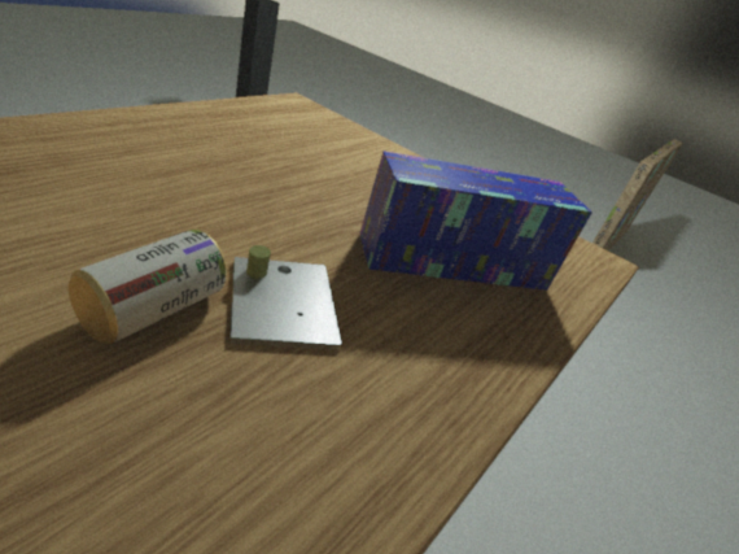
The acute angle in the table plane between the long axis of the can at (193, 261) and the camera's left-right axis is 56°.
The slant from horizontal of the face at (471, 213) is 90°.
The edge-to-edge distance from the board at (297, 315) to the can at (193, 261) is 1.4 cm.
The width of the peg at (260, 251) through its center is 2.3 cm.
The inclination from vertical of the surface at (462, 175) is 90°.
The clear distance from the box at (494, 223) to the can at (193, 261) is 18.7 cm.
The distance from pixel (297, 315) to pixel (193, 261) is 11.4 cm.
